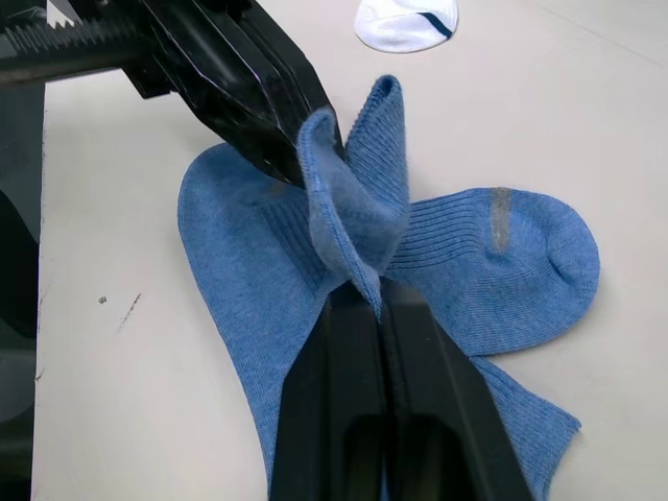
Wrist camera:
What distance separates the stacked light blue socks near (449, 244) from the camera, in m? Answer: Approximately 0.173 meters.
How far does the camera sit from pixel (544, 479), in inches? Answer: Approximately 4.9 inches.
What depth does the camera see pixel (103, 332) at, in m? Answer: Approximately 0.179 meters.
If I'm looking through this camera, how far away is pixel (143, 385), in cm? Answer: Approximately 16.2 centimeters.
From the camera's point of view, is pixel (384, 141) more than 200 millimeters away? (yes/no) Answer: No.
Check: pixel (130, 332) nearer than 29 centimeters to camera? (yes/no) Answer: Yes.
